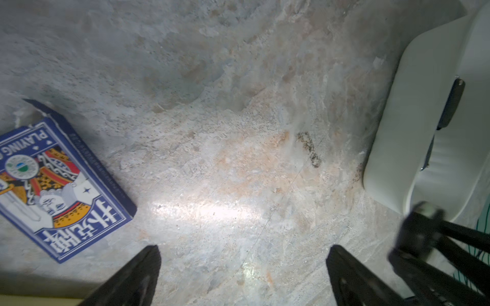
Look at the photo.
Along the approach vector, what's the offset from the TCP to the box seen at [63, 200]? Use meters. 0.034 meters
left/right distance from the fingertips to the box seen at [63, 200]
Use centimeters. left by 12.8 centimeters
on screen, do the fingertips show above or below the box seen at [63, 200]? below
